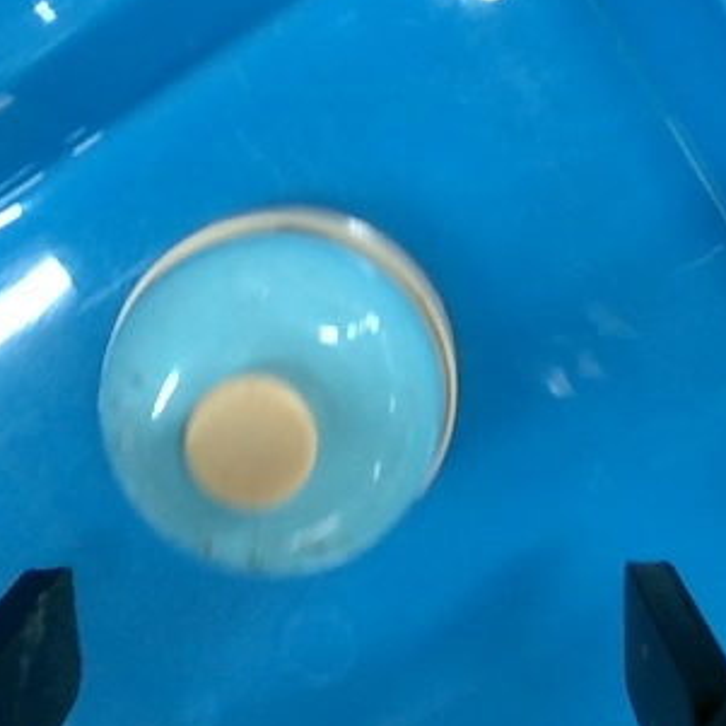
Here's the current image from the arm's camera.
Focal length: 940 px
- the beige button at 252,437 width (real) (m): 0.020
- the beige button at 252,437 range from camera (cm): 14.1
